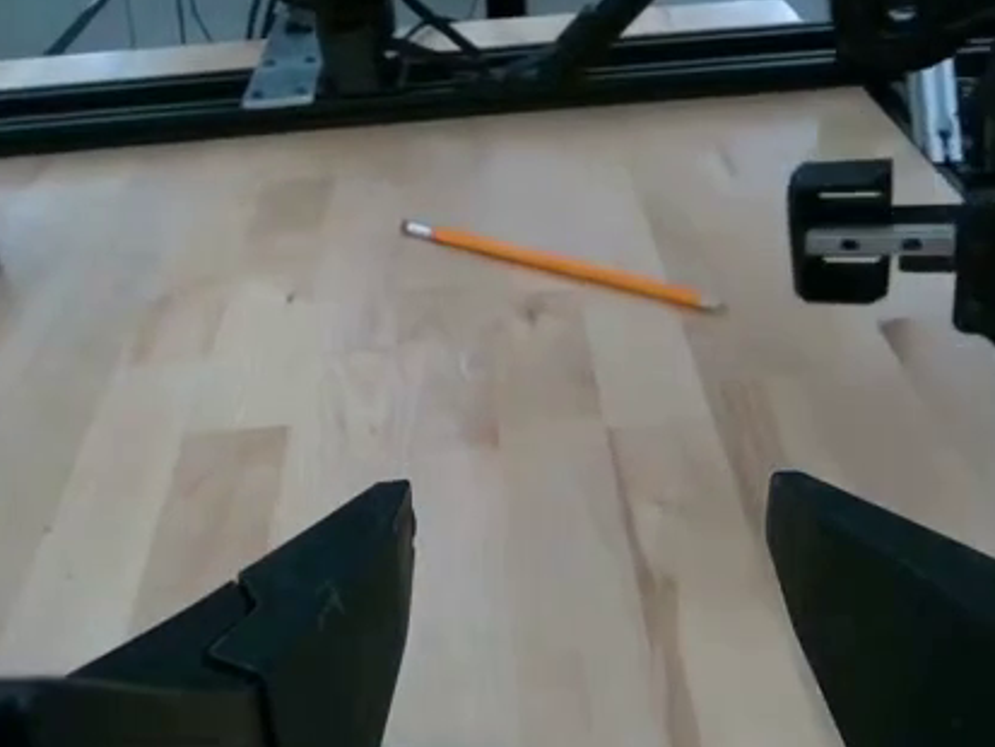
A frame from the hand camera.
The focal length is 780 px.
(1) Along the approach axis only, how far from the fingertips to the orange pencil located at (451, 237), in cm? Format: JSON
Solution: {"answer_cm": 34.8}
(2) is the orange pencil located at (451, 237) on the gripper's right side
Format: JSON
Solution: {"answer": false}
